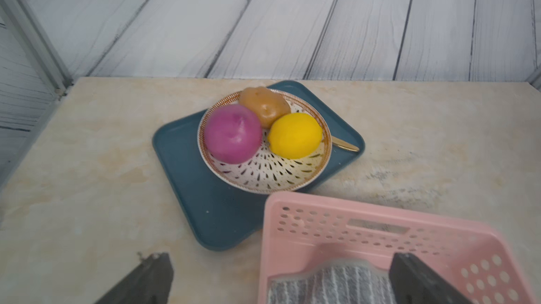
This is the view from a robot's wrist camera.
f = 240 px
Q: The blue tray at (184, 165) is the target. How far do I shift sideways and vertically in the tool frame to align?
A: left: 0.126 m, then down: 0.127 m
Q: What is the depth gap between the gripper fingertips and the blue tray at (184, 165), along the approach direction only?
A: 0.219 m
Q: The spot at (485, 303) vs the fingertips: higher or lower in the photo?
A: lower
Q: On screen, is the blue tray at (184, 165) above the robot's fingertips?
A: yes
